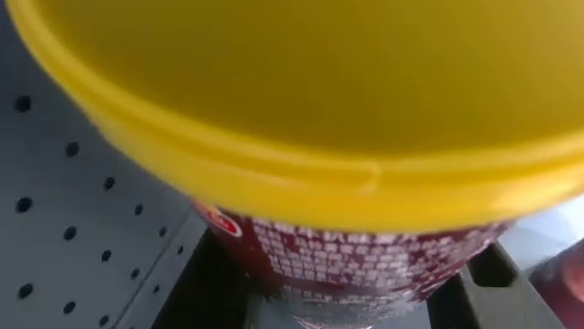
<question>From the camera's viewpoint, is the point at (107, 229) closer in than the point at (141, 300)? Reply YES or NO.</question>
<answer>YES</answer>
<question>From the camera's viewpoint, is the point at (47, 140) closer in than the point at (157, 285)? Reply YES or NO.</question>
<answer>YES</answer>
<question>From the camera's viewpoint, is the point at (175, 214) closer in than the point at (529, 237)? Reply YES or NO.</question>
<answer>YES</answer>
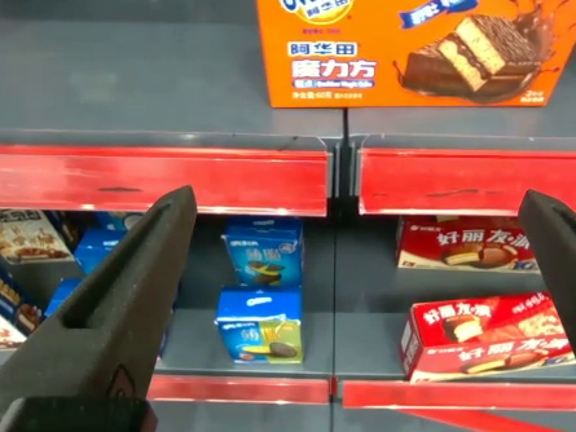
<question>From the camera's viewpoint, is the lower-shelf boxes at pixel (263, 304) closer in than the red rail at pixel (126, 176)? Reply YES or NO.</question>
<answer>NO</answer>
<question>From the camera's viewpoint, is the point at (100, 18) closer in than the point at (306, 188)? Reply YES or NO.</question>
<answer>NO</answer>
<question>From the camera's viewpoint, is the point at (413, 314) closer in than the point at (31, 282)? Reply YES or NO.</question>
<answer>YES</answer>
